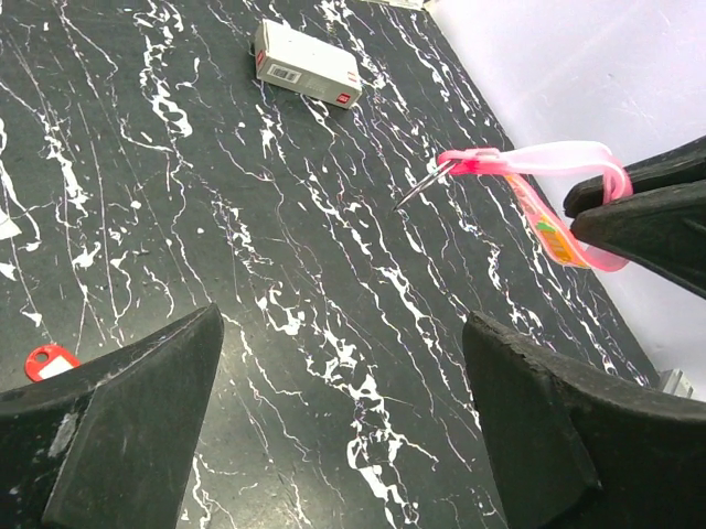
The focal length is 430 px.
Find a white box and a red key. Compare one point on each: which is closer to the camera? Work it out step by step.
White box: at (306, 64), depth ~ 44.0 cm
Red key: at (50, 360), depth ~ 24.6 cm
Comparison: 24.6 < 44.0
Answer: red key
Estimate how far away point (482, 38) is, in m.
0.740
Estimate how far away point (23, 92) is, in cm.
30.5
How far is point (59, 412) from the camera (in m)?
0.067
